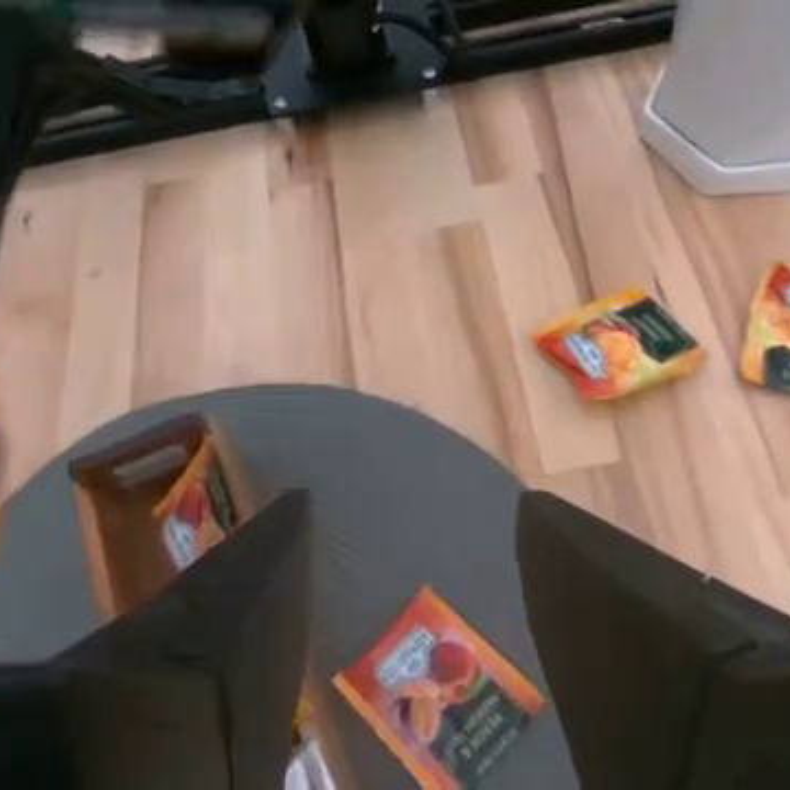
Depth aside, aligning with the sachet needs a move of 27 mm right and 186 mm down.
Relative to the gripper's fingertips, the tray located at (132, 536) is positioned 130 mm left, 147 mm down and 233 mm forward.
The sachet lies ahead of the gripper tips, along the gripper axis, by 163 mm.
